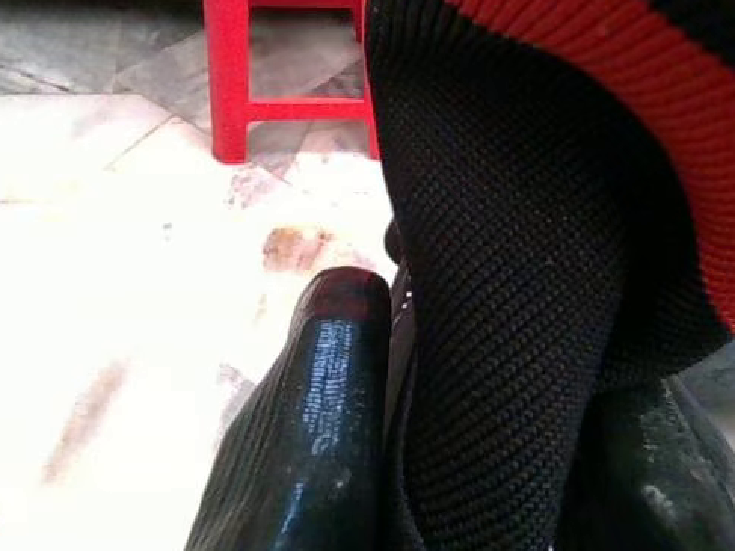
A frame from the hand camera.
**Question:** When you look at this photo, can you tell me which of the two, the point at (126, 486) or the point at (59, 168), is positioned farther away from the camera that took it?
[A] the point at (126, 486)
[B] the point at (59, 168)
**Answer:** B

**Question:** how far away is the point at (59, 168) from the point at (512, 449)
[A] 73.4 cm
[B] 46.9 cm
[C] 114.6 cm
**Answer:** C

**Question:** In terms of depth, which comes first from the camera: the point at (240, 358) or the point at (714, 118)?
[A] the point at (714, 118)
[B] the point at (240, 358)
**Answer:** A

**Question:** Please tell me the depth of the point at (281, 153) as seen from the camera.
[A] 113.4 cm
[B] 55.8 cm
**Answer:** A

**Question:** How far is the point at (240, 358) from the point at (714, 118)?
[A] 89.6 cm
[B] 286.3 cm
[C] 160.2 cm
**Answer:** A

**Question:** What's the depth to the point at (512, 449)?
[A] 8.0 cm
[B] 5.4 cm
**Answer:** B

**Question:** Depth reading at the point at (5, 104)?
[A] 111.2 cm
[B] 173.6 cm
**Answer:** A

